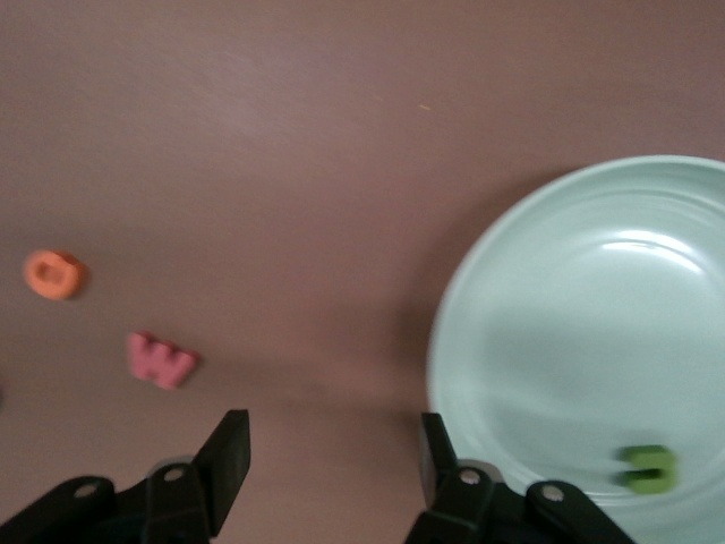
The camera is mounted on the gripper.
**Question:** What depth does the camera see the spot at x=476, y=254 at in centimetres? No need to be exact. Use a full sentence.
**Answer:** The picture puts the spot at x=476, y=254 at a depth of 20 centimetres.

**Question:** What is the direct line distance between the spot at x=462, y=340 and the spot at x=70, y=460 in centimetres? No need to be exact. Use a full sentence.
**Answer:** Measured in 3D, the distance from the spot at x=462, y=340 to the spot at x=70, y=460 is 24 centimetres.

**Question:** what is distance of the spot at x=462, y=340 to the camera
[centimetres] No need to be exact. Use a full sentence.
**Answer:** The spot at x=462, y=340 has a depth from the camera of 22 centimetres.

